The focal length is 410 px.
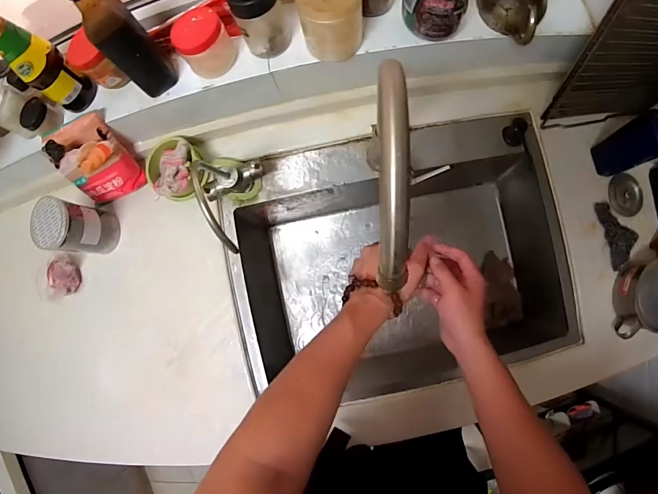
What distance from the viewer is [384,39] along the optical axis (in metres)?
0.534

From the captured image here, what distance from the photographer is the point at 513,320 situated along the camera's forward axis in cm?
85.4

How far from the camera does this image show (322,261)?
90.9 centimetres

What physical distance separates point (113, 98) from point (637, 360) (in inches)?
42.68

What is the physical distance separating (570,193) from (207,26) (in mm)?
659

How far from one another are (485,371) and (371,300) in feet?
0.522

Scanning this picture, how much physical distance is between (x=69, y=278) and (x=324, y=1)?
662mm

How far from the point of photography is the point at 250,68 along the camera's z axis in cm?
56.6

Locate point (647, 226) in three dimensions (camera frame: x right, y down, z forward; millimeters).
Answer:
(612, -35, 627)

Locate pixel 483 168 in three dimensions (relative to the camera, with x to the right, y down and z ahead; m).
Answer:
(0.334, -0.170, 0.845)

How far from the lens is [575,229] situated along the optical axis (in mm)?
650

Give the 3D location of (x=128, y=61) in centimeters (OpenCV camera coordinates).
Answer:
(-26.6, -23.0, 44.8)

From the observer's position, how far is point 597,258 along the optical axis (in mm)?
637

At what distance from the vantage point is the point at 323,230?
3.007ft

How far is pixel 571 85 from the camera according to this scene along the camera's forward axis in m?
0.533

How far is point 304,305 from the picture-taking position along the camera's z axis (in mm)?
912

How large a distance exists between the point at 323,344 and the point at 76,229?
1.549ft
